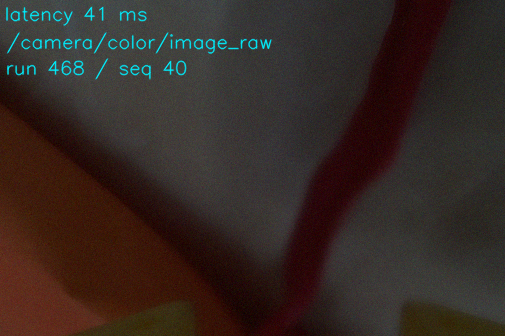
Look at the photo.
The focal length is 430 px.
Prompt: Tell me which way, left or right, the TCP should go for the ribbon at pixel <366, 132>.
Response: right

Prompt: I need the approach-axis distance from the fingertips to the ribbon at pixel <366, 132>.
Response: 0.4 in

